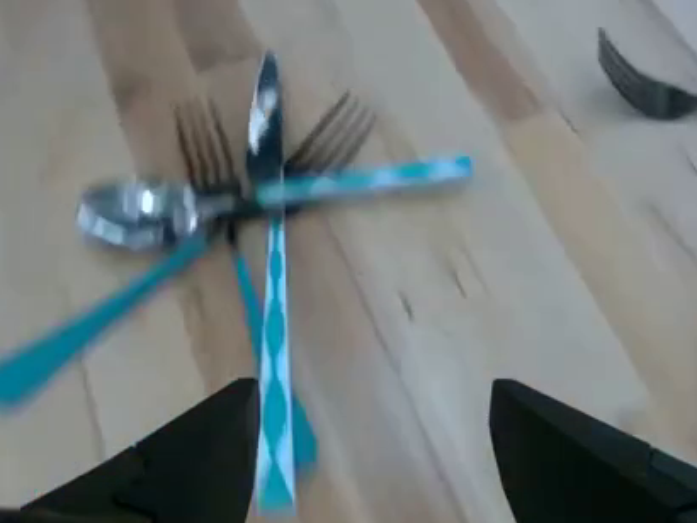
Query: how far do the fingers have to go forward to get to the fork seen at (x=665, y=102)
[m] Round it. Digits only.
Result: 0.21
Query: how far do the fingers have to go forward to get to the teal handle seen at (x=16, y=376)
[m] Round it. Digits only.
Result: 0.11
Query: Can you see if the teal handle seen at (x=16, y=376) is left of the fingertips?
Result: Yes.
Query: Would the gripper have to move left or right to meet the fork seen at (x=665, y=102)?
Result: right
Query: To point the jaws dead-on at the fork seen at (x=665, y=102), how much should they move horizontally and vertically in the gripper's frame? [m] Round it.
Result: right by 0.17; up by 0.06
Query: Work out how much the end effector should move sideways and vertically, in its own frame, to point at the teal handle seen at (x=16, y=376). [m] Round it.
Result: left by 0.14; down by 0.05
